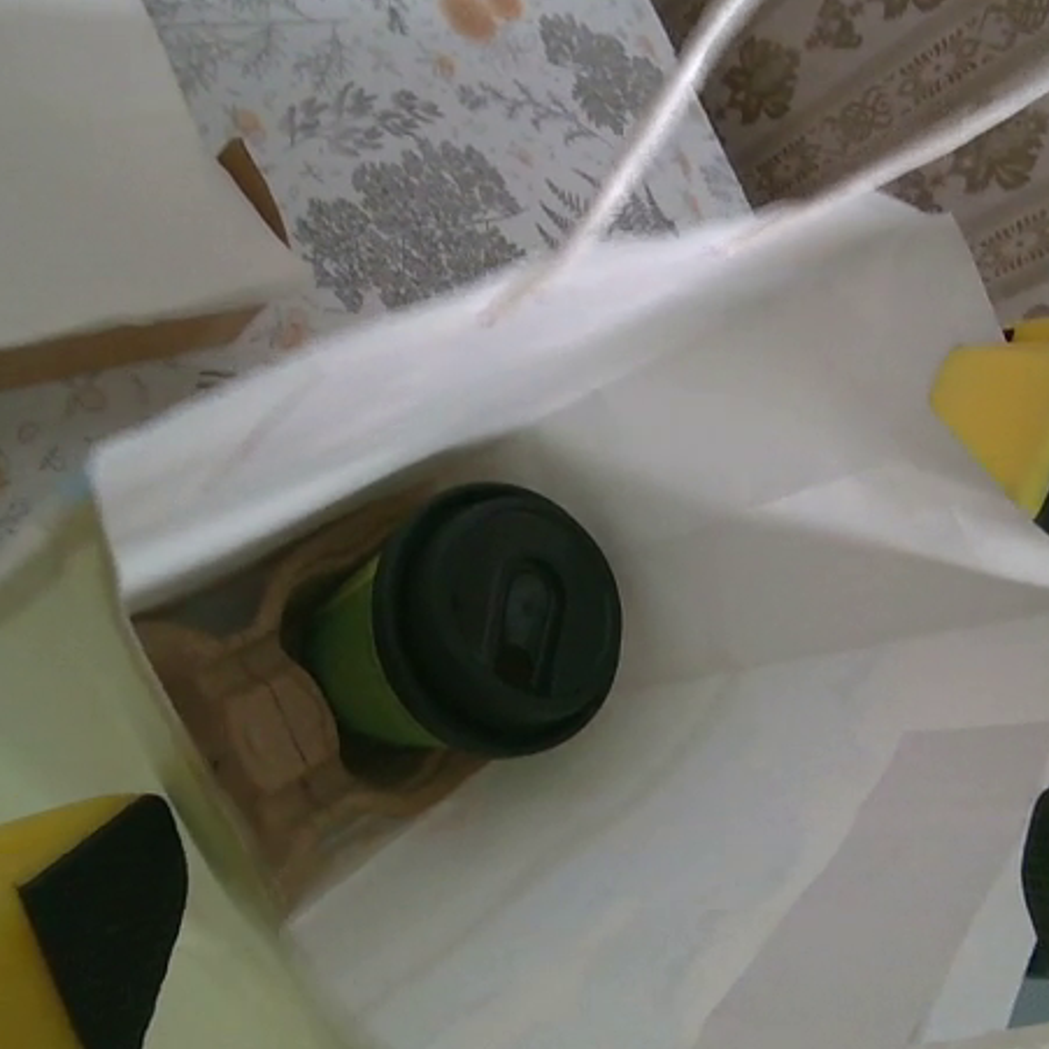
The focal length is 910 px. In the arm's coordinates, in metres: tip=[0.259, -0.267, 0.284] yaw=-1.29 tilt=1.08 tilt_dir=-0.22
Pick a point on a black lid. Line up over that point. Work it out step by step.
Black lid: pixel (496, 594)
Where the gripper would land: (27, 892)
Error right in the picture: about 0.084 m
Error up in the picture: about 0.082 m
Picture right, in the arm's axes = (cos(yaw), sin(yaw)) = (cos(-1.29), sin(-1.29)) = (0.277, -0.961)
Picture up, in the arm's axes = (-sin(yaw), cos(yaw)) = (0.961, 0.277)
Move = error right * picture right + error up * picture up = 0.084 * (0.277, -0.961) + 0.082 * (0.961, 0.277) = (0.102, -0.058) m
New position = tip + move = (0.259, -0.267) + (0.102, -0.058) = (0.361, -0.325) m
Distance to move = sqrt(0.102^2 + (-0.058)^2) = 0.117 m
Lined up already (within 0.02 m)? 0.117 >= 0.02, so no
